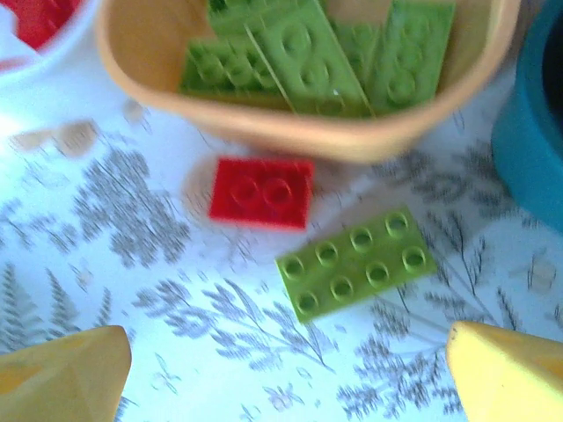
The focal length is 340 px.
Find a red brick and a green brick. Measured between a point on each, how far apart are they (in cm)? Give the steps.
Red brick: at (261, 192), depth ~ 16.2 cm
Green brick: at (356, 262), depth ~ 14.8 cm
Difference in the image plane ~ 5.2 cm
Depth difference = 16.2 - 14.8 = 1.4 cm
Distance = sqrt(difference in the image plane**2 + depth difference**2) = sqrt(5.2**2 + 1.4**2) = 5.4 cm
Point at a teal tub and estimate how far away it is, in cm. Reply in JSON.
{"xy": [532, 149], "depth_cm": 10.9}
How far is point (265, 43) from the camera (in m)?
0.163
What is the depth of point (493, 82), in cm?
17.1
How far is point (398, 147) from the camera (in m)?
0.148
